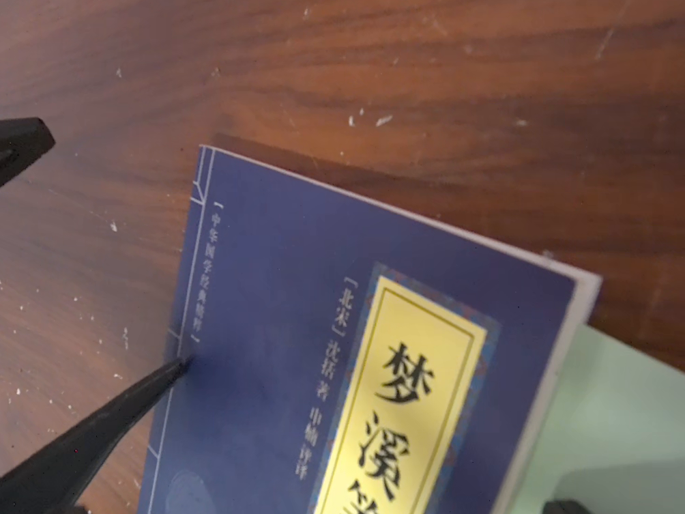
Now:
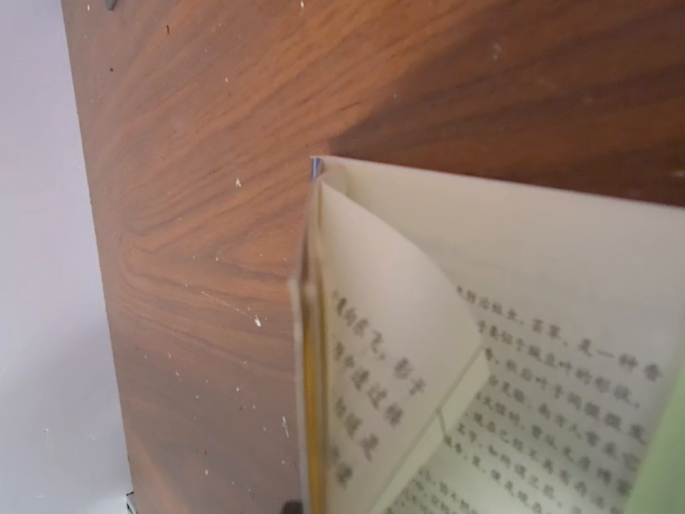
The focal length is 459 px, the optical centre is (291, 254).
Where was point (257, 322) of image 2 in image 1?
[113, 227]
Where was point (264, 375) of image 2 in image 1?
[110, 283]
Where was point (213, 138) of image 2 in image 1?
[97, 19]
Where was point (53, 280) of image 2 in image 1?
out of view
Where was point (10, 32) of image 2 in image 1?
out of view
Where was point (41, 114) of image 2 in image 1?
out of view
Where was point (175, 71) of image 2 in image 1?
out of view
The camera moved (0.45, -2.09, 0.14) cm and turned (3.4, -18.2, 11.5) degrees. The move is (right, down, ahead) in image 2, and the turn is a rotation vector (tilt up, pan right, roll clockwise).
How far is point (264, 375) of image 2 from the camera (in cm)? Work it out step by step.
Match in image 1: (110, 283)
Lens distortion: small, but non-square pixels can throw off triangulation
Depth by eye ≈ 23.2 cm
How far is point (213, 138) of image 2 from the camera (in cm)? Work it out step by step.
Match in image 1: (97, 19)
Lens distortion: small, but non-square pixels can throw off triangulation
Depth by eye ≈ 24.8 cm
